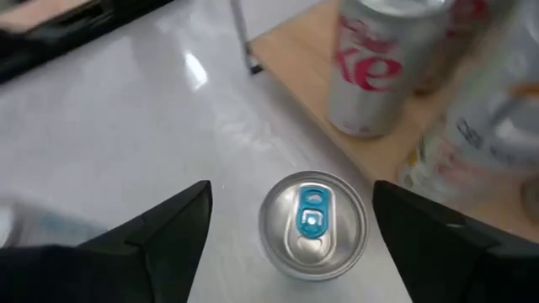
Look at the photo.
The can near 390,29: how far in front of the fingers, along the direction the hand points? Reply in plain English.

Counting only the direction the gripper points, the can near 390,29 is ahead of the jaw tips by 6.4 centimetres.

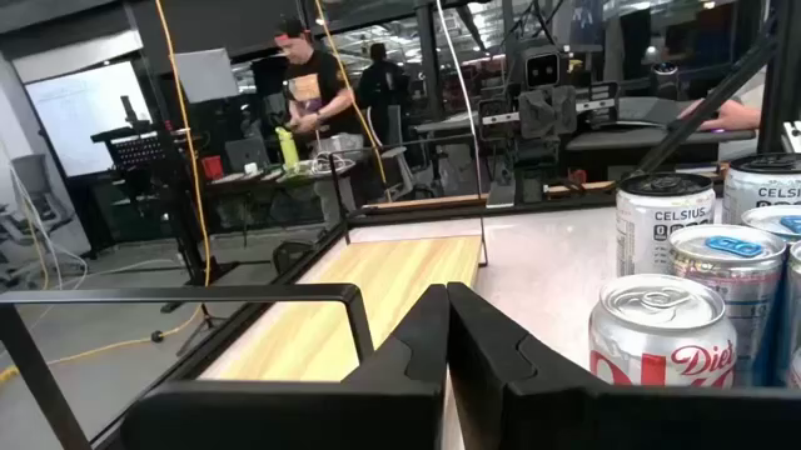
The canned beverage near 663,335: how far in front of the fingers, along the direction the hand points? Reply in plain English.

Counting only the direction the gripper points, the canned beverage near 663,335 is ahead of the jaw tips by 6.3 centimetres.

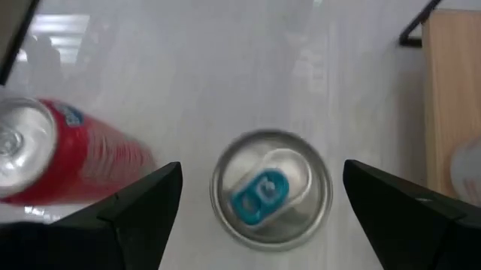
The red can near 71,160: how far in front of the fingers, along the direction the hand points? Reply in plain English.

Counting only the direction the gripper points, the red can near 71,160 is ahead of the jaw tips by 2.0 centimetres.

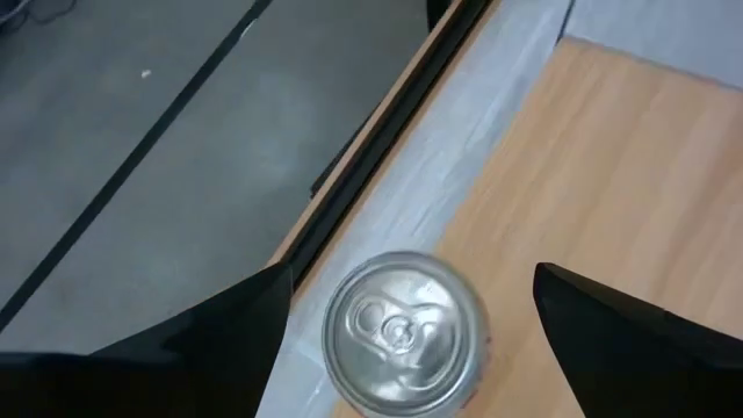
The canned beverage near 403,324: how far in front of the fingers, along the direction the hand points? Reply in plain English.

Counting only the direction the gripper points, the canned beverage near 403,324 is ahead of the jaw tips by 1.2 centimetres.

